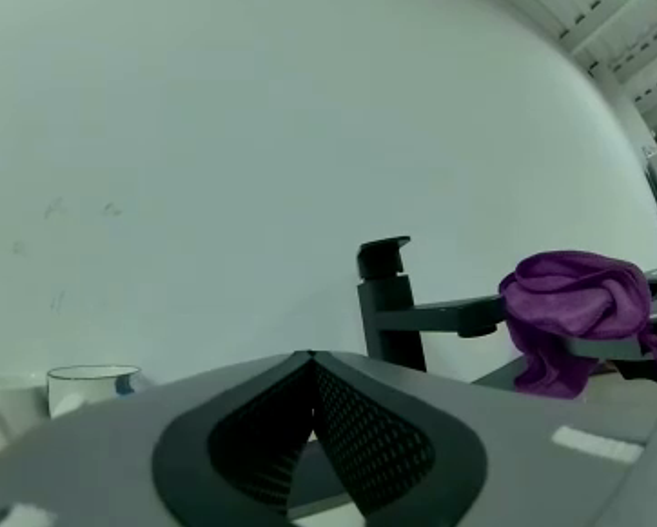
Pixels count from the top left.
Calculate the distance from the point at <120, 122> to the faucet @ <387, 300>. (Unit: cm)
37.2 cm
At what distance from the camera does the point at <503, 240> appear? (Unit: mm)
465 mm
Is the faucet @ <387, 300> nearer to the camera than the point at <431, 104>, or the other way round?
The faucet @ <387, 300>
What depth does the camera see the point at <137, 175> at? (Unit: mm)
257 mm
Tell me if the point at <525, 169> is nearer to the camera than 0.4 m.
No
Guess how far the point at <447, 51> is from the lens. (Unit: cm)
60.2 cm
